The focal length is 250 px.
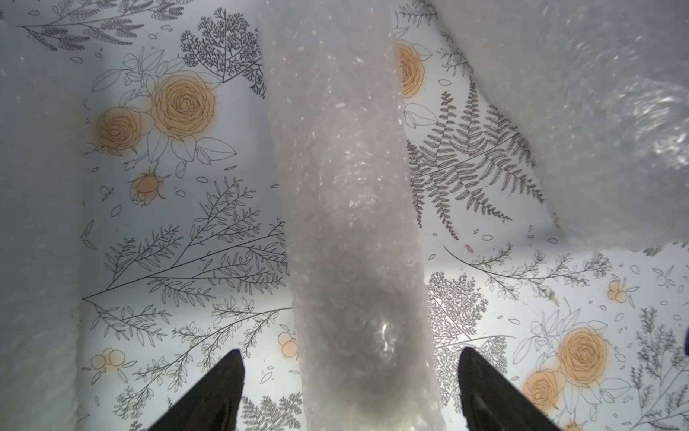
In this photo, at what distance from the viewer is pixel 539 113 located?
145 millimetres

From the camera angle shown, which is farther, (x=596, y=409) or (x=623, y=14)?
(x=596, y=409)

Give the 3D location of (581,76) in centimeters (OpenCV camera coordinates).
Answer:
(11.7, -6.4, 12.2)

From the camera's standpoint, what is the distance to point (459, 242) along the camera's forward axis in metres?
0.178

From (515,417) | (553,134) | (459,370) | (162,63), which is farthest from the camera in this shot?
(162,63)

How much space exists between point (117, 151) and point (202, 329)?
4.71 inches

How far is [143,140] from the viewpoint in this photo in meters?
0.164

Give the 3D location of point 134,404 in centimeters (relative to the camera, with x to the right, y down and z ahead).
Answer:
(-13.0, 10.9, 15.6)

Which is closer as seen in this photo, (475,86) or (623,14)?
(623,14)

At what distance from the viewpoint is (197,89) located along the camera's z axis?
16.8 centimetres

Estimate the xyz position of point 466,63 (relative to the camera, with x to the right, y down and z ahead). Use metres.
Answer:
(0.090, -0.105, 0.185)

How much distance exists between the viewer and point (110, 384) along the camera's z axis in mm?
156

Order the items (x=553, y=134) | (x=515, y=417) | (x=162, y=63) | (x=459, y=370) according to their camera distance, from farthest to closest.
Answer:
(x=162, y=63), (x=553, y=134), (x=459, y=370), (x=515, y=417)

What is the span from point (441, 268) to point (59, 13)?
0.294 m

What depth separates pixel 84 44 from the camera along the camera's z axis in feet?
0.537

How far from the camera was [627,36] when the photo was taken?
110mm

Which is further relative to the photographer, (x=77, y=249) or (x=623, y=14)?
(x=77, y=249)

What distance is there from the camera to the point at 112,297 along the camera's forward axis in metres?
0.158

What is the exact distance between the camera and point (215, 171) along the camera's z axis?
0.547 feet

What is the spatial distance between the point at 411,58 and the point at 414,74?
0.45 inches

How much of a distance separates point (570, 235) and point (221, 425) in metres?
0.228

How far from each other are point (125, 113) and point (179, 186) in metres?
0.056

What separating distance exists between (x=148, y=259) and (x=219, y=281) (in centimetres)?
4.5
